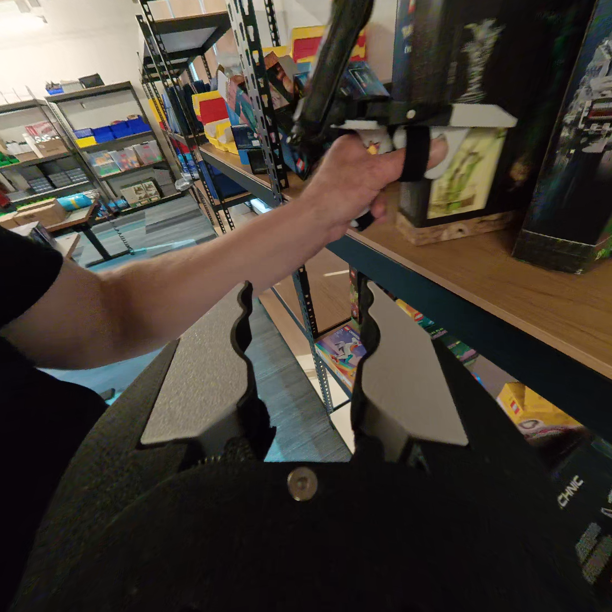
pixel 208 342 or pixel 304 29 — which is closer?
pixel 208 342

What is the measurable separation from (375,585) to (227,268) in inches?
10.98

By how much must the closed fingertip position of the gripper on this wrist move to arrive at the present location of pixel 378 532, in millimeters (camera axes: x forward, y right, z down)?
(-109, 12, 53)

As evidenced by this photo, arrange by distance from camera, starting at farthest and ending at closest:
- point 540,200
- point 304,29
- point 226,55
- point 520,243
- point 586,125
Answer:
point 304,29 → point 226,55 → point 520,243 → point 540,200 → point 586,125

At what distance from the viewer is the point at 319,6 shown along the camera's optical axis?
3.566 feet

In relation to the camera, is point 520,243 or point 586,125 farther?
point 520,243

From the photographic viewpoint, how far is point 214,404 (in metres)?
0.068

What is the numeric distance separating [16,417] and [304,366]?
142.6 centimetres

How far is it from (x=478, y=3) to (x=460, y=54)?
28mm

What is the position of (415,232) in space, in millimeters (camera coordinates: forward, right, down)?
(313, 134, -90)

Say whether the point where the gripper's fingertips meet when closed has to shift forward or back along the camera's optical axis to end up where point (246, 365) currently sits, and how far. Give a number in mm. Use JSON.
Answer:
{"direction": "back", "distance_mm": 73}

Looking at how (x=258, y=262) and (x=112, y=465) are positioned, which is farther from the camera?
(x=258, y=262)

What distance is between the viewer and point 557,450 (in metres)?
0.511

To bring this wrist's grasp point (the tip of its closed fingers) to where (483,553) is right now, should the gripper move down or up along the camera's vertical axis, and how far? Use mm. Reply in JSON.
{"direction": "down", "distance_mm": 55}

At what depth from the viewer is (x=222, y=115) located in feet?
4.189

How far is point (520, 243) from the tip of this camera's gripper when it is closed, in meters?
0.249

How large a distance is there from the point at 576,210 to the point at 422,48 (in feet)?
0.628

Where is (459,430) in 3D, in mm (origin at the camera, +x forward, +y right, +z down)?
(63, 37, 31)

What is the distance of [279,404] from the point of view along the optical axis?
149.3 centimetres

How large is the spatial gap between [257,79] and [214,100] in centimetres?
102.7

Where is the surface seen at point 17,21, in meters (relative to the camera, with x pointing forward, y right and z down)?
(3.594, -4.035, -3.982)

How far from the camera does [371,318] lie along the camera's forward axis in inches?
3.99

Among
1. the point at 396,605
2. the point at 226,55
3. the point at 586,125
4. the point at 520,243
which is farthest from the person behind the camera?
the point at 226,55

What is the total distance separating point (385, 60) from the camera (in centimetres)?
92.0

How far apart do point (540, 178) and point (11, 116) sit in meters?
6.789

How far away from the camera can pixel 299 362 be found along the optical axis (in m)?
1.577

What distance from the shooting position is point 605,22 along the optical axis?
0.541ft
